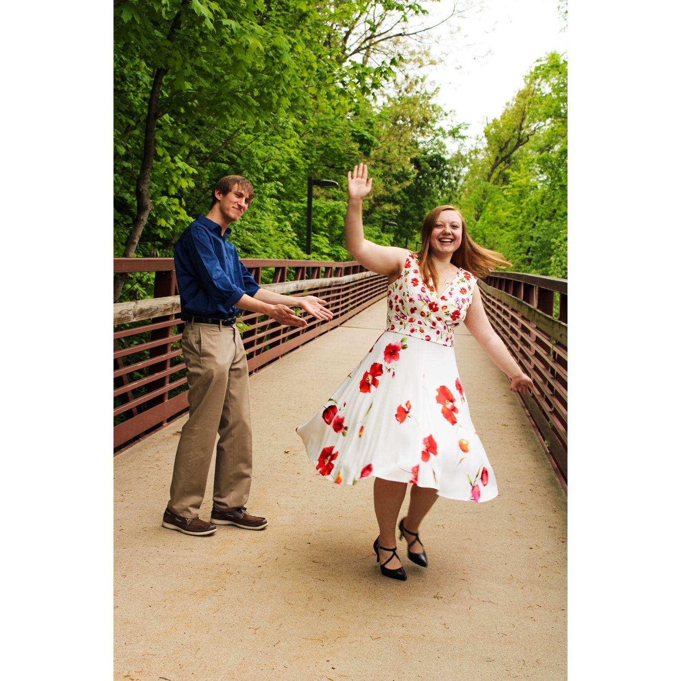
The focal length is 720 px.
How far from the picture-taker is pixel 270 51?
699 cm

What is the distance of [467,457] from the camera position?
124 inches

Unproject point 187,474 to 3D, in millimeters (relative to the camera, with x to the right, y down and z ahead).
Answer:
(-798, 701, 3754)

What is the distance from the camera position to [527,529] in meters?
4.05

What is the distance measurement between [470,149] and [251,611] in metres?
45.6

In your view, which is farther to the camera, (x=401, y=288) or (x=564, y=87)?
(x=564, y=87)

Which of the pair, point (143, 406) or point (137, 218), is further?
point (137, 218)

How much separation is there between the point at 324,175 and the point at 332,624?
812 inches

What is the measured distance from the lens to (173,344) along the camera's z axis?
6895mm

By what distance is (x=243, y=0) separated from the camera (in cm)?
628

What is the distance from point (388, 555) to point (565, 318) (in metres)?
2.59

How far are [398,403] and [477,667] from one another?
1089 millimetres

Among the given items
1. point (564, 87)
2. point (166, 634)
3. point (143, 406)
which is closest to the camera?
point (166, 634)

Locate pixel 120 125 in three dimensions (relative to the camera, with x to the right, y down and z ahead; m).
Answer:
(-2.33, -2.28, 7.61)

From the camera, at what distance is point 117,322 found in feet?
15.6

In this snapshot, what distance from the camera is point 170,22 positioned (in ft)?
23.7

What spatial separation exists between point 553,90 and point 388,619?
2817cm

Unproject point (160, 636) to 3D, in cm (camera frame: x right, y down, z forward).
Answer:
(-67, 111, 269)

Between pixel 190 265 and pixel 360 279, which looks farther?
pixel 360 279

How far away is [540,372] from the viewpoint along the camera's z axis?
21.5 feet

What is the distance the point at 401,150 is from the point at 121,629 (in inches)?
1185

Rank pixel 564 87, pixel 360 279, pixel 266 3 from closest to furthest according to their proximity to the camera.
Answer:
pixel 266 3, pixel 360 279, pixel 564 87

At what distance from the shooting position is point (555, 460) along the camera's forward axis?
17.4 ft
